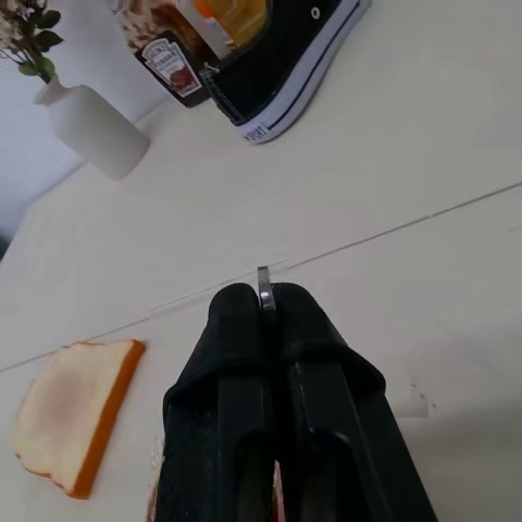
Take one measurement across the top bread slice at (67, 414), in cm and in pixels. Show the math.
Real span ≈ 10.8 cm
Opposite edges: (45, 475), (95, 343)
Span in the image = √((95 − 45)² + (475 − 343)²) = 141 px
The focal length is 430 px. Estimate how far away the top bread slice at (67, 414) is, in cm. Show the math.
Depth = focal length × real span / span in the image = 430 × 10.8 / 141 = 32.9 cm
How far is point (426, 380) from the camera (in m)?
0.184
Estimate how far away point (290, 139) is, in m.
0.364
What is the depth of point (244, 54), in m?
0.353
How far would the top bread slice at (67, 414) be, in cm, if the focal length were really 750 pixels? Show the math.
Depth = focal length × real span / span in the image = 750 × 10.8 / 141 = 57.4 cm
